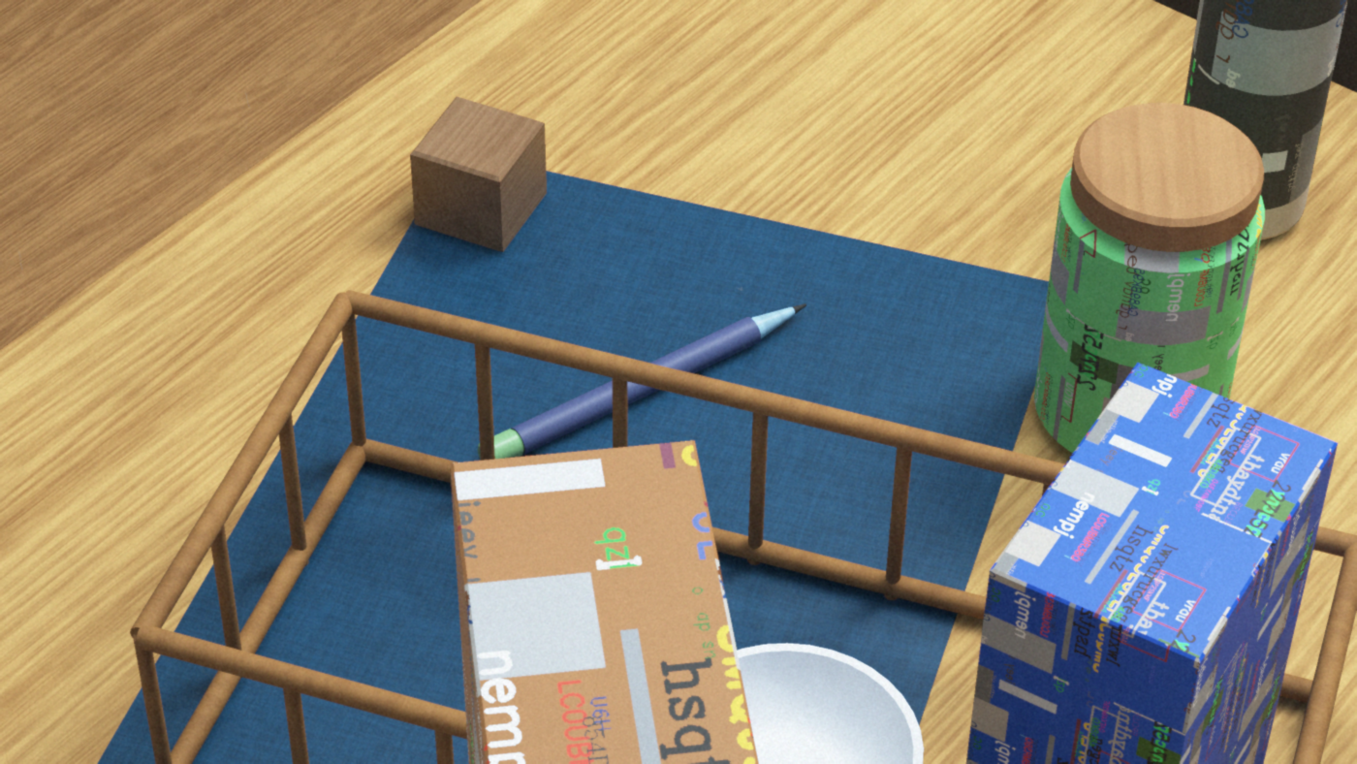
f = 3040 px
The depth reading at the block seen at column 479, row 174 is 114.9 centimeters.
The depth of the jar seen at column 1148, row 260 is 101.9 centimeters.
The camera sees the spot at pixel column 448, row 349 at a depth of 113.5 centimeters.
